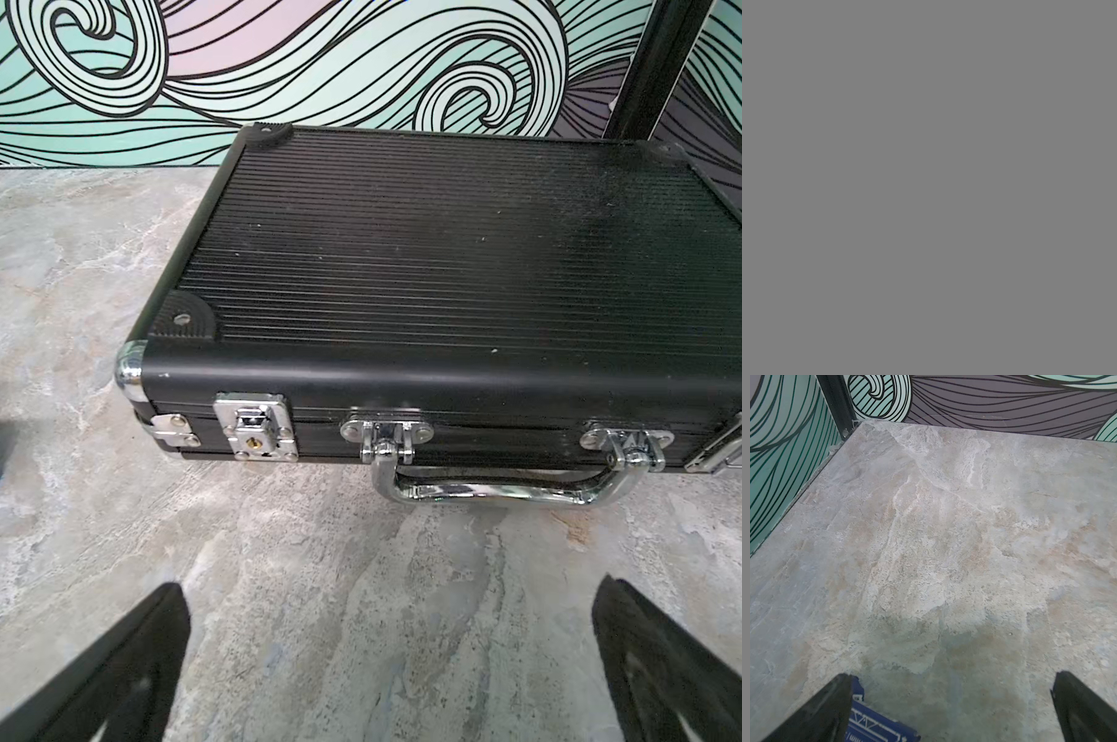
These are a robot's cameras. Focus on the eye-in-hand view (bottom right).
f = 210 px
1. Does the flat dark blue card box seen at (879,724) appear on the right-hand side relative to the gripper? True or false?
False
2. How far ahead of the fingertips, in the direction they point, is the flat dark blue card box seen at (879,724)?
0.6 cm
